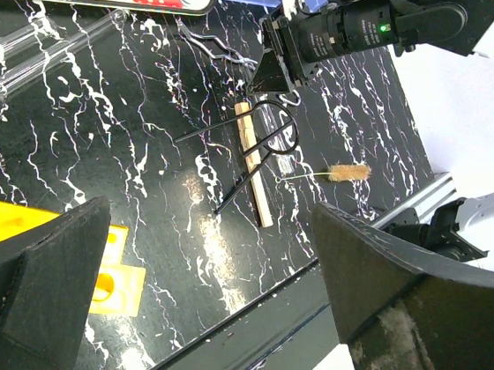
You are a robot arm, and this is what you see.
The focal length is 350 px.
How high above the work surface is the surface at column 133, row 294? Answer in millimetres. It's 90 mm up.
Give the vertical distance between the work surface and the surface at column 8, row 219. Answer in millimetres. Its height is 16 mm.
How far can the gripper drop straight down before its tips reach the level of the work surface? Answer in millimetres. The drop is 250 mm.
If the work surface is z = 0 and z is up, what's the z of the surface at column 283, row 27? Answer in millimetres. Its height is 122 mm.
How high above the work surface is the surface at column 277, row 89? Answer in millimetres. Its height is 55 mm.
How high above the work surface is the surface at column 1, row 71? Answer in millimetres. It's 0 mm up.
